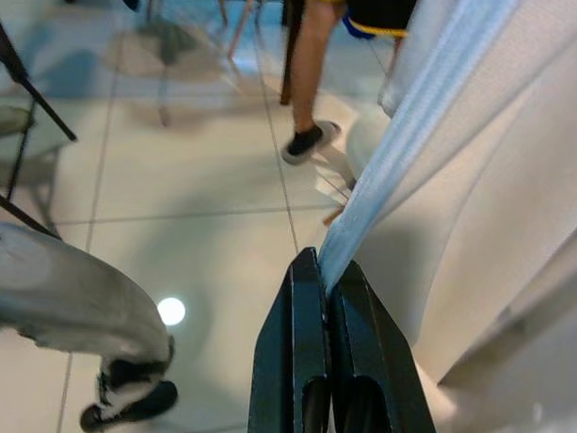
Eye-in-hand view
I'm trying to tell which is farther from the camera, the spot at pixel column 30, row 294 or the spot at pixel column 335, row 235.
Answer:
the spot at pixel column 30, row 294
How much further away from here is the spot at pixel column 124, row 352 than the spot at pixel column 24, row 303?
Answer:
13.4 centimetres
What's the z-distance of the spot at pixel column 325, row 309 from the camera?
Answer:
7.5 centimetres
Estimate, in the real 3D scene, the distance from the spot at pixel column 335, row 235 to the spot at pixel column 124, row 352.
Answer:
42.6 centimetres
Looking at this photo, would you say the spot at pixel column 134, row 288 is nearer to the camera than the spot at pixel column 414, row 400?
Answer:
no
